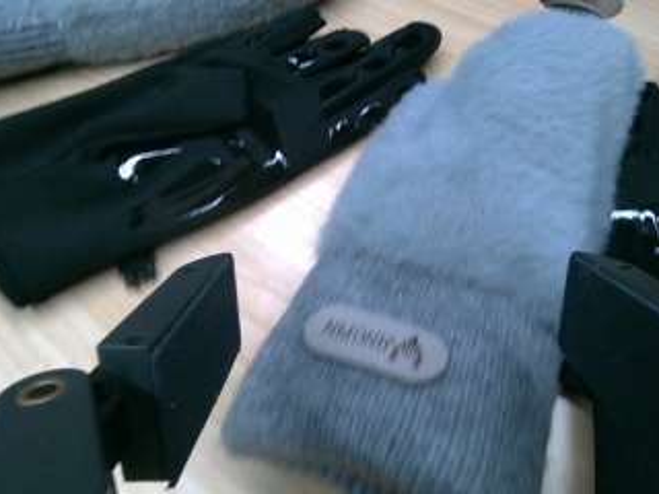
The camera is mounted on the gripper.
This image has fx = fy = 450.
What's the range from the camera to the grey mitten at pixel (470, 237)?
129 millimeters.
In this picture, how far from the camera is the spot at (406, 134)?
162 millimeters.
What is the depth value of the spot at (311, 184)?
193 millimeters.
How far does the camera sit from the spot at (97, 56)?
240 millimeters.
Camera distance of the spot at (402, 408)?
106 millimeters.
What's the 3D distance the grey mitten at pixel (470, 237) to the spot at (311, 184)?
84 millimeters.
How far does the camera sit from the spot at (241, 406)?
117 millimeters.
